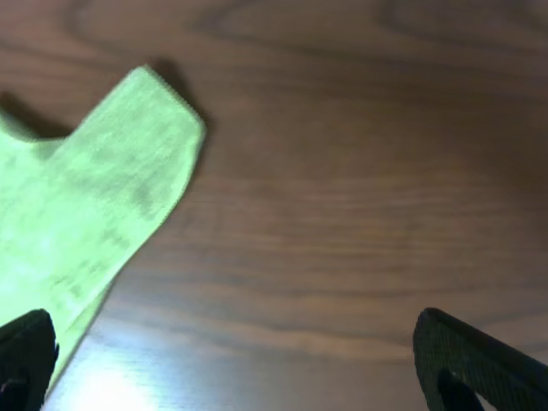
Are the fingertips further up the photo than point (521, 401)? Yes
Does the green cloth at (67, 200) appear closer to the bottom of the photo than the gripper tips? No
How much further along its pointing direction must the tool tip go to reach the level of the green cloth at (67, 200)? 6.1 in
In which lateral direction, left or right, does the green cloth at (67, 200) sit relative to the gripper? Left
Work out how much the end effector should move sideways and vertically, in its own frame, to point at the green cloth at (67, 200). Left 4.3 in, down 1.2 in
